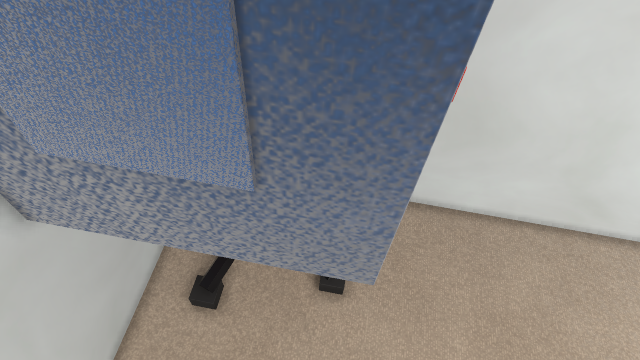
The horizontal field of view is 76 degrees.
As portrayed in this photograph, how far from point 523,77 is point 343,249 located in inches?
25.29

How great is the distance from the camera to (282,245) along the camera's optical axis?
1.894 ft

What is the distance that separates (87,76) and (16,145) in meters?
0.212

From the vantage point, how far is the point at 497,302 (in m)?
1.180

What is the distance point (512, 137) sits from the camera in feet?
3.484

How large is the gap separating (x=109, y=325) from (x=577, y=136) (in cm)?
123.9

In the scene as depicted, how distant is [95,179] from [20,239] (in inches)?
10.25

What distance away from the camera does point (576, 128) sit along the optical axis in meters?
1.002

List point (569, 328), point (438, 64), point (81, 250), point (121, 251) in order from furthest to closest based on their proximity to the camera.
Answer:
point (569, 328)
point (121, 251)
point (81, 250)
point (438, 64)

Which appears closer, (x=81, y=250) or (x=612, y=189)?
(x=81, y=250)

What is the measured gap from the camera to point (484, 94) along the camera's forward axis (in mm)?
970

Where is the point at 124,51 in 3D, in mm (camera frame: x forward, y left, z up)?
(327, 156, 103)

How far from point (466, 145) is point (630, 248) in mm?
699

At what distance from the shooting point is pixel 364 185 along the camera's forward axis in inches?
16.94

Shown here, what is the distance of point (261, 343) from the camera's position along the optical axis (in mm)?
1080

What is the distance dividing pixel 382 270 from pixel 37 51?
104.3 centimetres

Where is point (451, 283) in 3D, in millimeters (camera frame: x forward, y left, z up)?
(1207, -388, -305)

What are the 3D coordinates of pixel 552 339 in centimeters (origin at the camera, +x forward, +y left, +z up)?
(112.7, -64.0, -43.9)

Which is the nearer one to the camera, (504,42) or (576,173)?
(504,42)

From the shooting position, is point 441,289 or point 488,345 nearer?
point 488,345

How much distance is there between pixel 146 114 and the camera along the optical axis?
0.384 m

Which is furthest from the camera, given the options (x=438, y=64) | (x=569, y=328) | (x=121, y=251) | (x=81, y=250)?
(x=569, y=328)

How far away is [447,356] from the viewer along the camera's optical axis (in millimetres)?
1086
